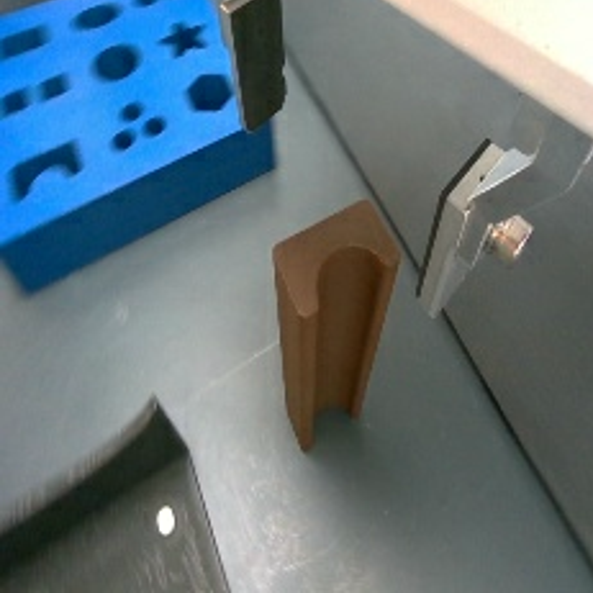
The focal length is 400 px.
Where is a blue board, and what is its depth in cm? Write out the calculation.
Position in the image: (119, 114)
Edges: (49, 1), (153, 230)
Apparent size = sqrt((153 - 49)**2 + (230 - 1)**2) = 252 px
Actual size ~ 23.2 cm
Distance = focal length * actual size / apparent size = 400 * 23.2 / 252 = 36.8 cm
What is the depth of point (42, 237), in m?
0.298
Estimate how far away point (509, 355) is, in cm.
28.5
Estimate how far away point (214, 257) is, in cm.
34.4
